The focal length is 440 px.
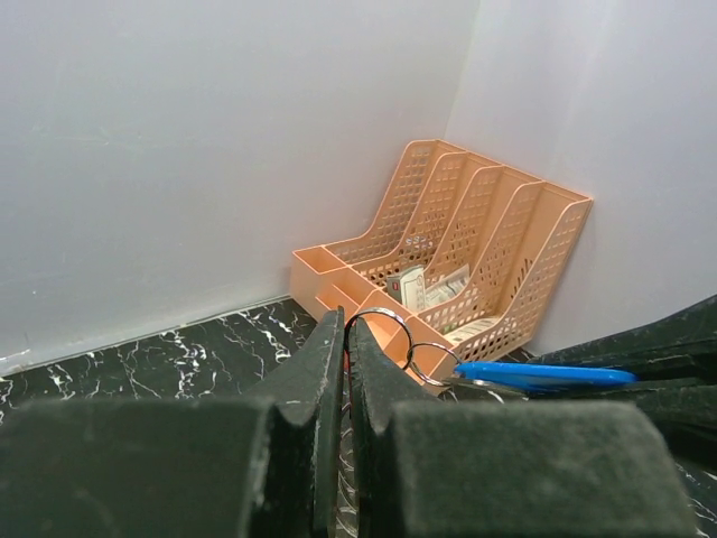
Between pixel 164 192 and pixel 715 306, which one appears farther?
pixel 164 192

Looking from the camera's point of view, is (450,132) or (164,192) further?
(450,132)

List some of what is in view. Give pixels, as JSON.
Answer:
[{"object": "silvery wire ring", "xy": [387, 314]}, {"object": "smaller ring", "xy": [417, 361]}]

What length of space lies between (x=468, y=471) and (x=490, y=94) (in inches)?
33.37

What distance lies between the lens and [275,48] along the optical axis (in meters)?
0.611

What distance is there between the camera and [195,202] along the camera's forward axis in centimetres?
64.4

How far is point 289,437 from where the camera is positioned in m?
0.042

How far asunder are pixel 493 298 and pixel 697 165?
0.342 metres

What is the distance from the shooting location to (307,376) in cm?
9.1

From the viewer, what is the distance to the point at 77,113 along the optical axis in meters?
0.508

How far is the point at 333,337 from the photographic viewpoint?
11.9cm

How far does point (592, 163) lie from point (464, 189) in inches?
8.64

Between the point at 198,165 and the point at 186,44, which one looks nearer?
the point at 186,44

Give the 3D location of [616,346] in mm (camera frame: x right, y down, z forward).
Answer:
(70, 20, 114)

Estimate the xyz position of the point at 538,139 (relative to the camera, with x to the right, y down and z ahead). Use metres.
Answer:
(0.311, -0.219, 0.722)

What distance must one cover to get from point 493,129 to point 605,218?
0.249m

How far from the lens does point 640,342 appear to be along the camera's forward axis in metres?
0.110

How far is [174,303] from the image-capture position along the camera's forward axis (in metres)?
0.693
